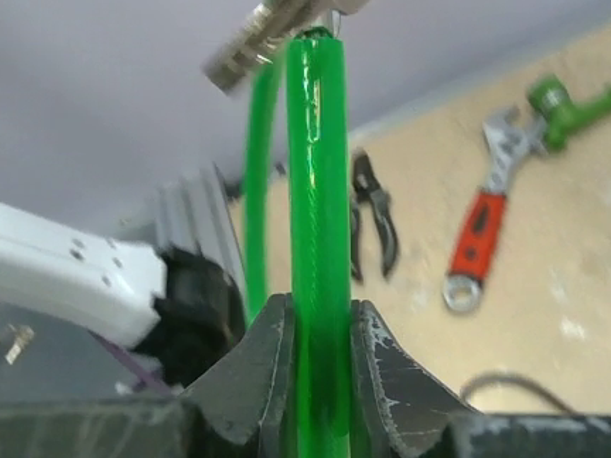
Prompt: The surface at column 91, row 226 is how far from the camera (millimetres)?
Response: about 791 millimetres

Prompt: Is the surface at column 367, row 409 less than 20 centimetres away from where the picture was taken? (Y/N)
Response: Y

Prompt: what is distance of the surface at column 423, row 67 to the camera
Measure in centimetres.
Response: about 75.9 centimetres

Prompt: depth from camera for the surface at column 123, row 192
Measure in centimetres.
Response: about 76.9 centimetres

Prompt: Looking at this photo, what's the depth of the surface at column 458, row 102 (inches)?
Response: about 28.0 inches

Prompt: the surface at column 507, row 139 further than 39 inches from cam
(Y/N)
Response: N

